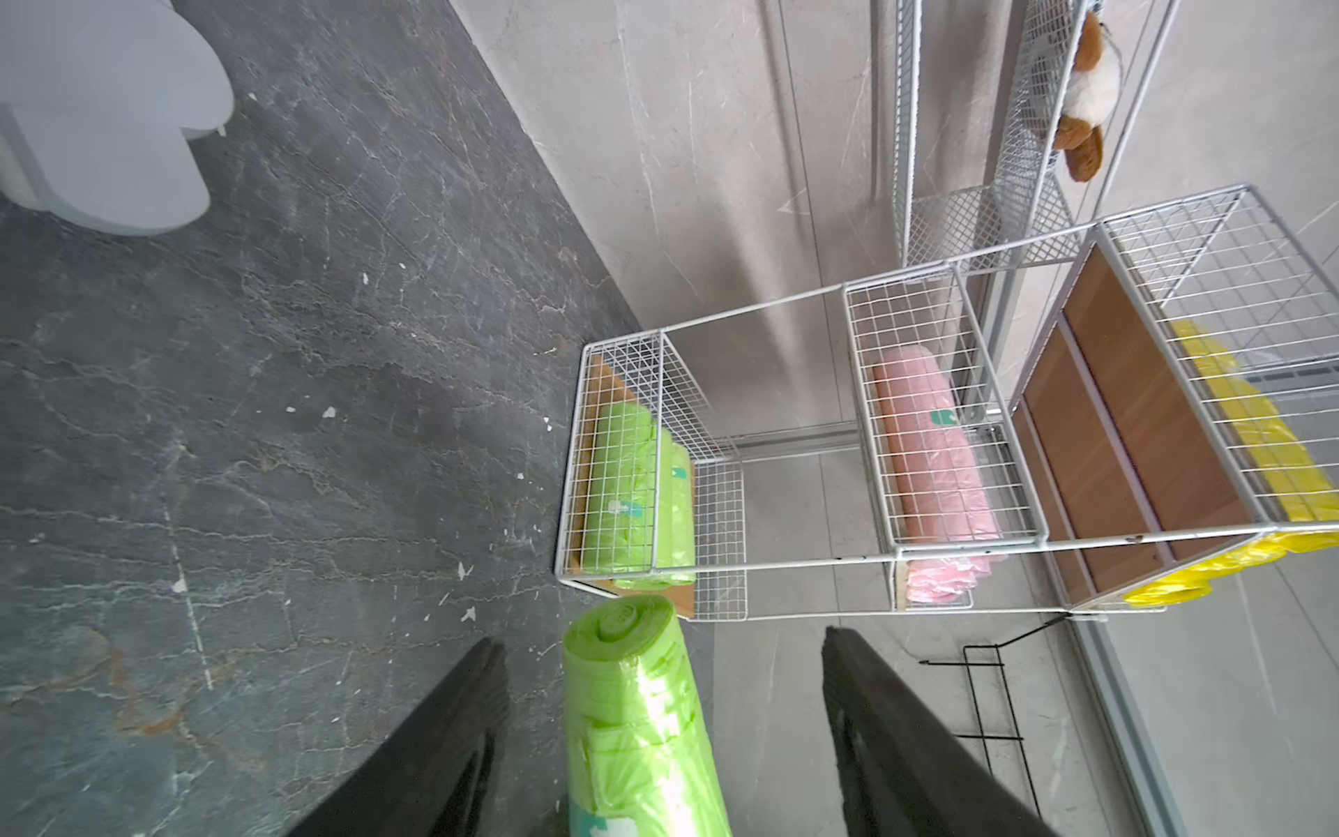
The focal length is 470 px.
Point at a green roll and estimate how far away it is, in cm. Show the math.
Pixel: (621, 507)
Edges: (638, 404), (638, 570)
Apparent size = 570 - 404 = 166 px
Physical size ≈ 12.9 cm
Distance = focal length · physical size / apparent size = 470 · 12.9 / 166 = 36.5 cm
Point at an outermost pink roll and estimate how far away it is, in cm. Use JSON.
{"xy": [946, 503], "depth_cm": 28.4}
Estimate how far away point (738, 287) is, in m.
0.581
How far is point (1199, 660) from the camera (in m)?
0.538
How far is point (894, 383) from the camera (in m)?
0.327
